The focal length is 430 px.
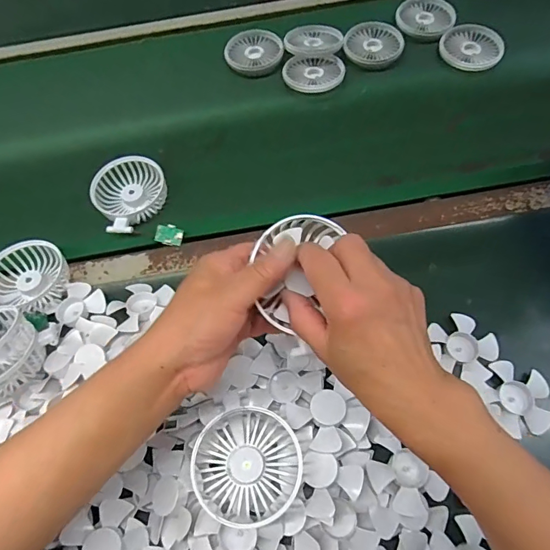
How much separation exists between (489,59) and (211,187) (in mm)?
443

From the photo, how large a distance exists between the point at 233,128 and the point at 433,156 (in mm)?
272

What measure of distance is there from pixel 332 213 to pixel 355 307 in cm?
28.6

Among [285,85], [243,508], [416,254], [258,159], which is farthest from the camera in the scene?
[285,85]

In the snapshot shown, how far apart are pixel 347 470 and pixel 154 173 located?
40.6 cm

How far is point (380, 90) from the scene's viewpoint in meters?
0.609

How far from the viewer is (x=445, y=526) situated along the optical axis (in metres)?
0.376

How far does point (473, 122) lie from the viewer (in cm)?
57.9

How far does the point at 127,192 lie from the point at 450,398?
446mm

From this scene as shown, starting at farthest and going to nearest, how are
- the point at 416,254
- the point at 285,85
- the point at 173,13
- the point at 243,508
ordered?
the point at 173,13 → the point at 285,85 → the point at 416,254 → the point at 243,508

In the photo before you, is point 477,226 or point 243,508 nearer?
point 243,508

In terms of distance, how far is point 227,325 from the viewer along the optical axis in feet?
0.924

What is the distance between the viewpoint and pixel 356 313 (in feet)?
0.825

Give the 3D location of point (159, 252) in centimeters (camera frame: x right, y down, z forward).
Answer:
(-13.9, -2.7, 51.2)

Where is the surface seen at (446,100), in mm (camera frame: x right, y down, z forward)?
(241, -246, 598)

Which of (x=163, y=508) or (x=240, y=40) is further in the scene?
(x=240, y=40)

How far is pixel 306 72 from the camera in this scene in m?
0.624

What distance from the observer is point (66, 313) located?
1.548ft

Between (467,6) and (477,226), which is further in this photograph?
(467,6)

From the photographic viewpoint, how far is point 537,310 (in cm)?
45.3

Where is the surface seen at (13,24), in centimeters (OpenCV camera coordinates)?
(-43.5, -41.7, 70.8)

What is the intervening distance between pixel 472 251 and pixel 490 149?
16.7cm

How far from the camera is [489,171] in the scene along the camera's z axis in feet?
1.758
